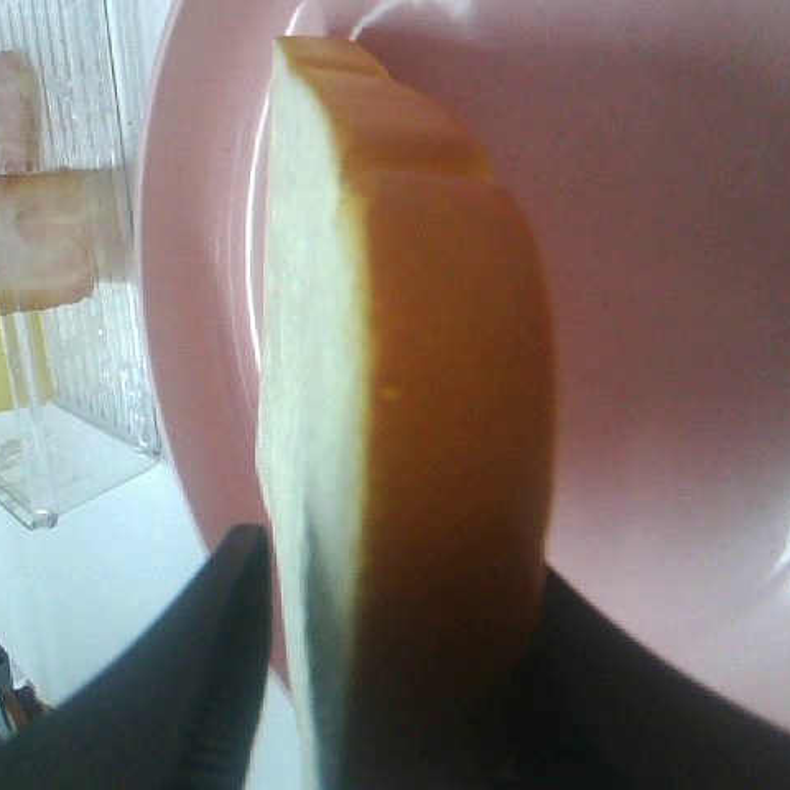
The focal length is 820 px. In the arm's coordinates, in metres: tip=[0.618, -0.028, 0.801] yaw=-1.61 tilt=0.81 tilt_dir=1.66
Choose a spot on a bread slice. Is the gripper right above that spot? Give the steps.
Bread slice: at (397, 410)
Going straight down, the gripper lands at: (567, 434)
Offset right in the picture ≈ 0.023 m (as if seen from straight overhead; perspective puts the point's pixel left of the landing spot)
Offset up in the picture ≈ 0.045 m
Picture right, in the arm's axes = (cos(yaw), sin(yaw)) = (cos(-1.61), sin(-1.61)) = (-0.039, -0.999)
Picture up, in the arm's axes = (-sin(yaw), cos(yaw)) = (0.999, -0.039)
Move = offset right × picture right + offset up × picture up = 0.023 × (-0.039, -0.999) + 0.045 × (0.999, -0.039) = (0.044, -0.025) m
Goal = tip + move = (0.618, -0.028) + (0.044, -0.025) = (0.662, -0.053) m
Length of the move = √(0.044² + (-0.025)²) = 0.051 m
Lined up (within 0.02 m)? 0.051 ≥ 0.02, so no
